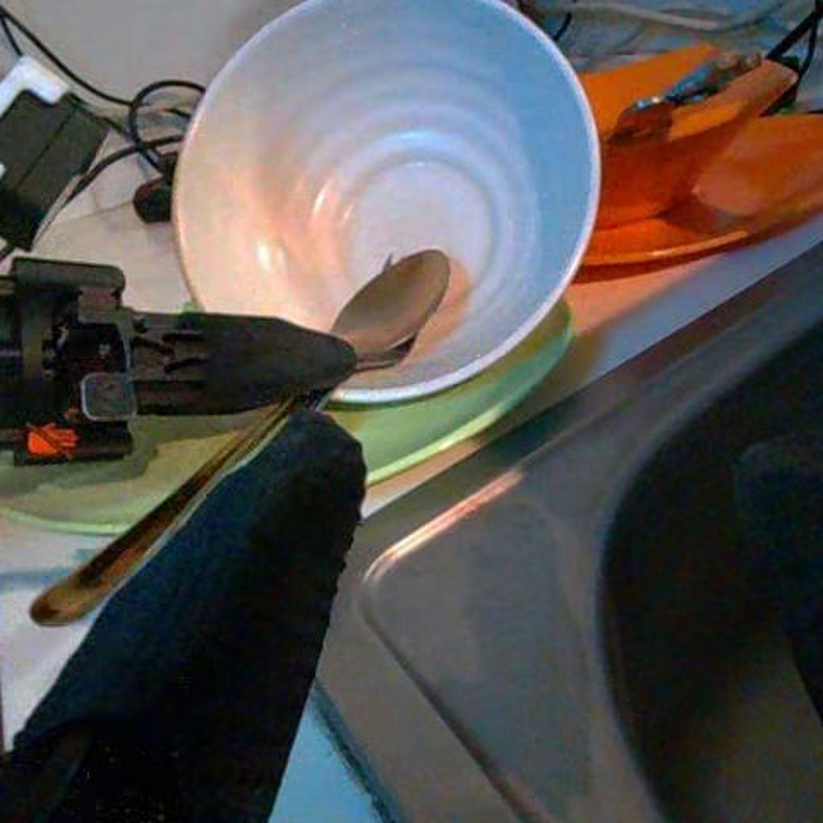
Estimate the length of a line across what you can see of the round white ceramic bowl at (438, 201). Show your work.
Actual size ≈ 16.0 cm
Edges: (175, 201), (595, 201)
Size in pixels = 595 − 175 = 420 px
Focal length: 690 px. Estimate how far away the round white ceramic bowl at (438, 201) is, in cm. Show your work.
Depth = focal length × actual size ÷ size in pixels = 690 × 16.0 ÷ 420 = 26.3 cm
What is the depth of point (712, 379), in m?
0.241
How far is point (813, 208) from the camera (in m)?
0.337
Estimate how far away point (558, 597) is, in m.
0.169
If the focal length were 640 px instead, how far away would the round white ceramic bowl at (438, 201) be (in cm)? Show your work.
Depth = focal length × actual size ÷ size in pixels = 640 × 16.0 ÷ 420 = 24.4 cm
